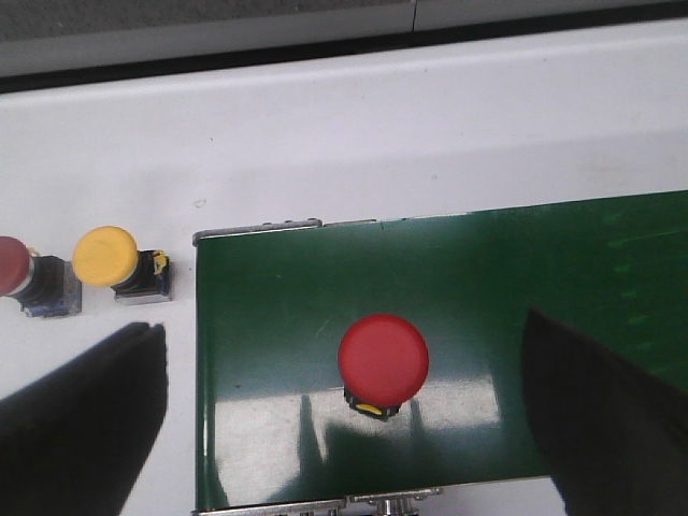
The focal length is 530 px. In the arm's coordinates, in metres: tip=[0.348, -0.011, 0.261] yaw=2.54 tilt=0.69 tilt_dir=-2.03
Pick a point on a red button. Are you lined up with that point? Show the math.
Red button: pixel (383, 352)
Going straight down, the gripper lands at: (365, 399)
Gap right in the image ~ 0.007 m
Gap up in the image ~ 0.020 m
Image right, in the arm's axes = (cos(yaw), sin(yaw)) = (cos(2.54), sin(2.54)) = (-0.824, 0.566)
Image up, in the arm's axes = (-sin(yaw), cos(yaw)) = (-0.566, -0.824)
Move = gap right * image right + gap up * image up = 0.007 * (-0.824, 0.566) + 0.020 * (-0.566, -0.824) = (-0.017, -0.013) m
New position = tip + move = (0.348, -0.011) + (-0.017, -0.013) = (0.331, -0.024) m
Distance to move = sqrt((-0.017)**2 + (-0.013)**2) = 0.021 m
Lined up (within 0.02 m)? 0.021 >= 0.02, so no
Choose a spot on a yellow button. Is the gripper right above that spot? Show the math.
Yellow button: pixel (105, 255)
Going straight down, the gripper lands at: (365, 399)
Gap right in the image ~ -0.156 m
Gap up in the image ~ 0.080 m
Image right, in the arm's axes = (cos(yaw), sin(yaw)) = (cos(2.54), sin(2.54)) = (-0.824, 0.566)
Image up, in the arm's axes = (-sin(yaw), cos(yaw)) = (-0.566, -0.824)
Move = gap right * image right + gap up * image up = -0.156 * (-0.824, 0.566) + 0.080 * (-0.566, -0.824) = (0.083, -0.154) m
New position = tip + move = (0.348, -0.011) + (0.083, -0.154) = (0.431, -0.165) m
Distance to move = sqrt(0.083**2 + (-0.154)**2) = 0.175 m
Lined up (within 0.02 m)? 0.175 >= 0.02, so no
